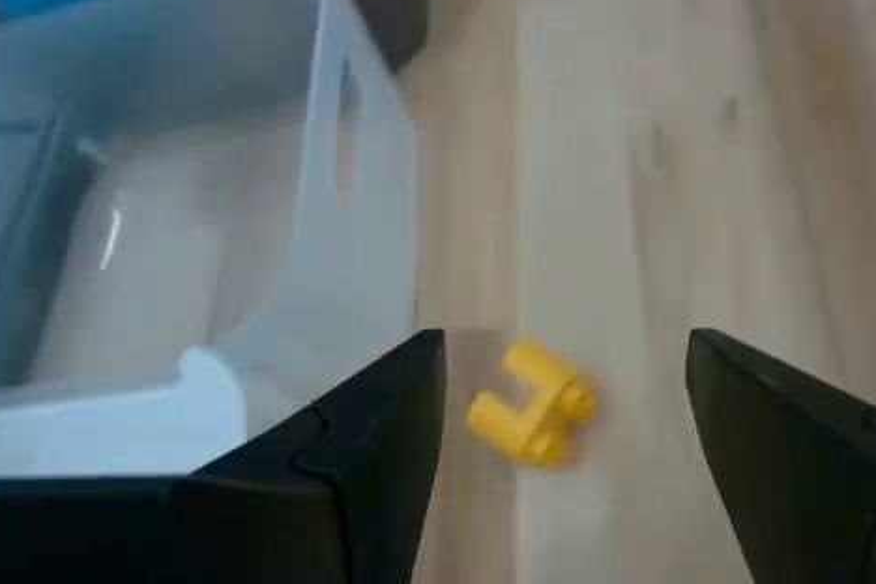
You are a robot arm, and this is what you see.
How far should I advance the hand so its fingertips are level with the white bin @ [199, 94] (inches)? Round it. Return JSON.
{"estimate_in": 7}

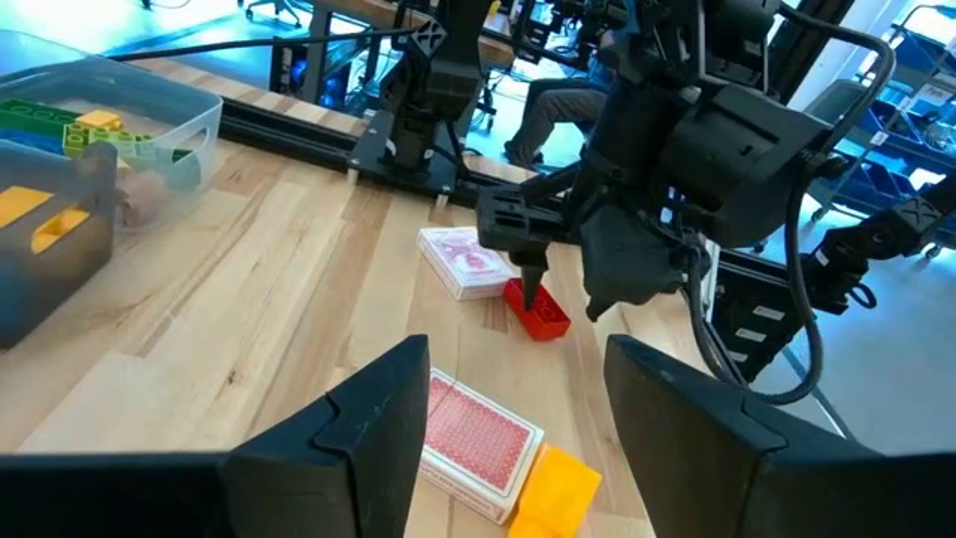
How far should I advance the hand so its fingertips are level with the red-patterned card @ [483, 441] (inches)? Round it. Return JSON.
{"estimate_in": 6}

